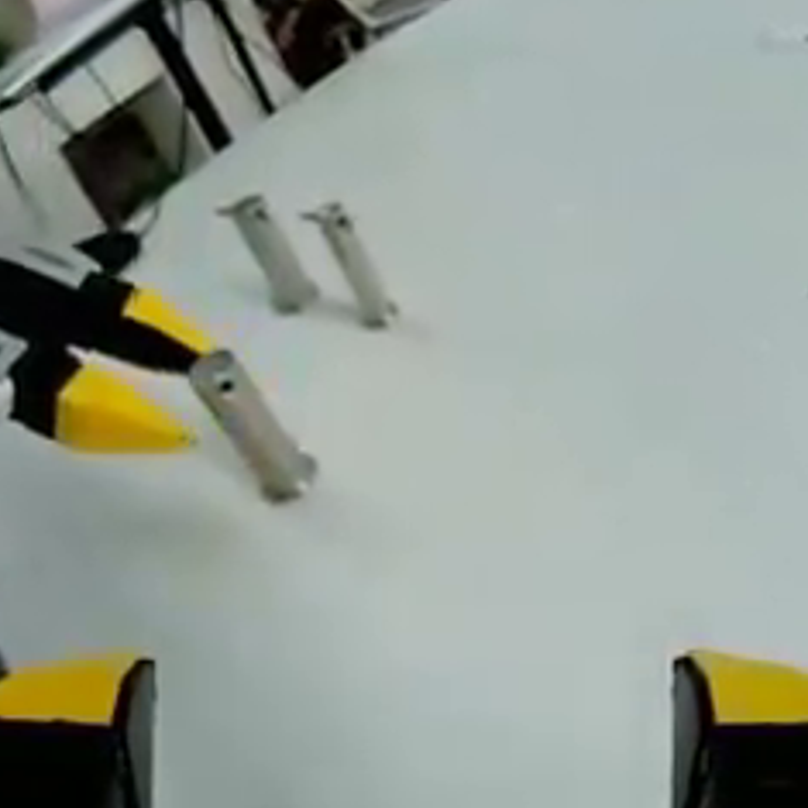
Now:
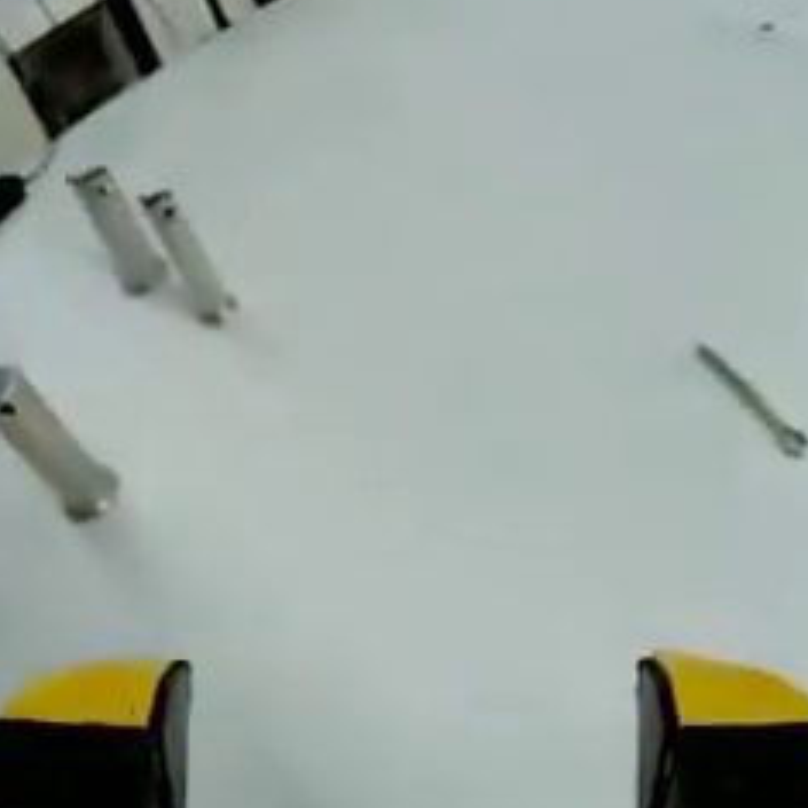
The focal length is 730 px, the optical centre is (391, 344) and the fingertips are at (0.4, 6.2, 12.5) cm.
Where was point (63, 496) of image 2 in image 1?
[263, 480]
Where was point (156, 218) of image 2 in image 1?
[326, 229]
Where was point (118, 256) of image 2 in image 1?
[271, 278]
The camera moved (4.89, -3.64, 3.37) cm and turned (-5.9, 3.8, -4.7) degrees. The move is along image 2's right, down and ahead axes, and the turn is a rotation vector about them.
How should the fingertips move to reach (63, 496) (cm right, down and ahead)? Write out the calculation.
In image 1: (263, 480)
Lens distortion: too large to triangulate
Depth ≈ 23.8 cm
Right of the camera ≈ -11.7 cm
Down from the camera ≈ 5.5 cm
Offset = (right, down, depth) - fingertips = (-11.7, 5.5, 23.8) - (0.4, 6.2, 12.5) = (-12.1, -0.7, 11.3) cm
Between the fingers? no
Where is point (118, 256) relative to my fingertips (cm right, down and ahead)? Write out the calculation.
In image 1: (271, 278)
Lens distortion: too large to triangulate
Depth ≈ 33.2 cm
Right of the camera ≈ -13.1 cm
Down from the camera ≈ -4.2 cm
Offset = (right, down, depth) - fingertips = (-13.1, -4.2, 33.2) - (0.4, 6.2, 12.5) = (-13.5, -10.4, 20.7) cm
Between the fingers? no
